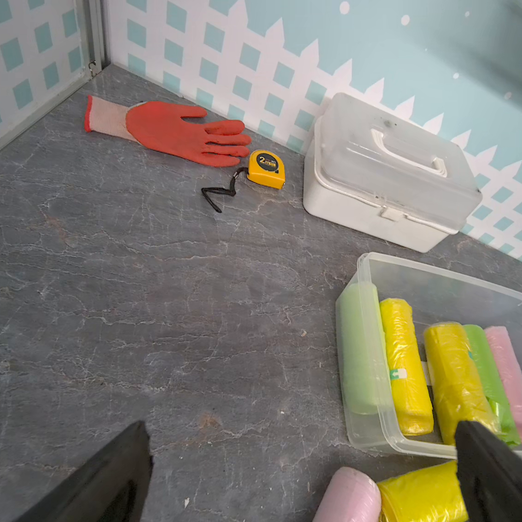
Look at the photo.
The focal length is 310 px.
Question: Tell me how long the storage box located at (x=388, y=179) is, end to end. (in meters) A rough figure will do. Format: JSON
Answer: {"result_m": 0.27}

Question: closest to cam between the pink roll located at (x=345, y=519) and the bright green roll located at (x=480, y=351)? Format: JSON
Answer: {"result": "pink roll"}

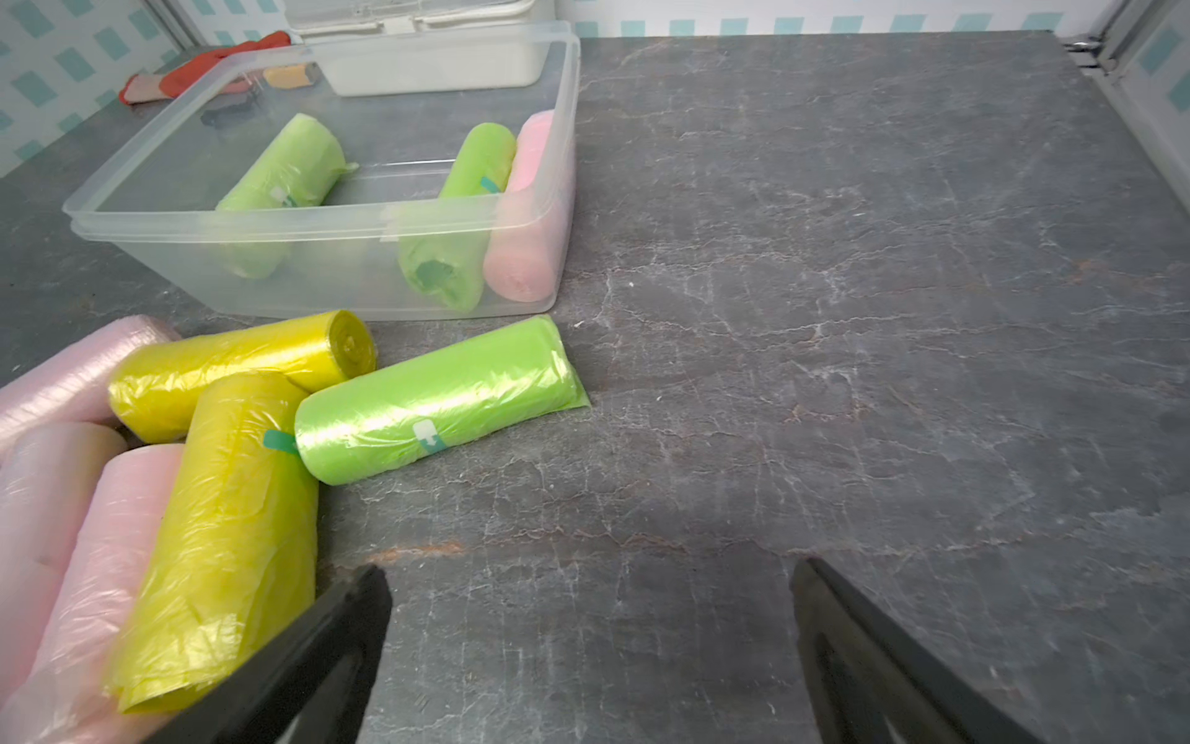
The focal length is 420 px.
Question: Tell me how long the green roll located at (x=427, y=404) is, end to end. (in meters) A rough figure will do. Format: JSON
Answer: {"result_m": 0.14}

